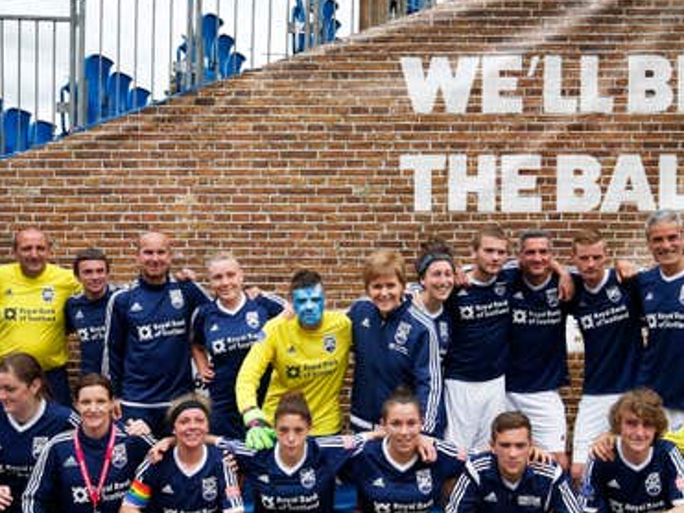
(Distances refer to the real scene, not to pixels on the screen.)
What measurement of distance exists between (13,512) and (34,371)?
75 cm

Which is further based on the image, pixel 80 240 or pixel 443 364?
pixel 80 240

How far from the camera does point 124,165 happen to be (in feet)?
23.2

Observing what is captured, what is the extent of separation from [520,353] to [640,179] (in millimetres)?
2346

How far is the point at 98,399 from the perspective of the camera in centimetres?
449

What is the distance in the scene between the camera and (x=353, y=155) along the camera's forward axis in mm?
7095

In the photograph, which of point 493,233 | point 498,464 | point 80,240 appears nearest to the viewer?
point 498,464

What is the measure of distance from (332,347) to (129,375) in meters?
1.47

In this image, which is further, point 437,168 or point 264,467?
point 437,168

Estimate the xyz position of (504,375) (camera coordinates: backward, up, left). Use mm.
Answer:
(-5408, -715, -976)

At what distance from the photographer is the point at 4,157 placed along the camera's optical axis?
7.00m

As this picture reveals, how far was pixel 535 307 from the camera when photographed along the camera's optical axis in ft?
17.5

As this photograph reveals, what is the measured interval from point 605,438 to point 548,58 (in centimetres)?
364

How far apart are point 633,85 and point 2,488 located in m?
5.30

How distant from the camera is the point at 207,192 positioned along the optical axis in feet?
23.2

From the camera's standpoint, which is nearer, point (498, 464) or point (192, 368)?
point (498, 464)

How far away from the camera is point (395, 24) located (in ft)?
23.4

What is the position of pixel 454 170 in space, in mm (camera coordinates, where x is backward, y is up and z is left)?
(-7054, 663, -874)

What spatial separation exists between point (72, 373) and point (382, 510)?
3530mm

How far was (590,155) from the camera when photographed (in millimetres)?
7032

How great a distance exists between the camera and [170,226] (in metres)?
7.06

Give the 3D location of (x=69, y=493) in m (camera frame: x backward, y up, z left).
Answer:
(-4.51, -1.18, 1.36)

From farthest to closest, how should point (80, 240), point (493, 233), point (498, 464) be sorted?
1. point (80, 240)
2. point (493, 233)
3. point (498, 464)
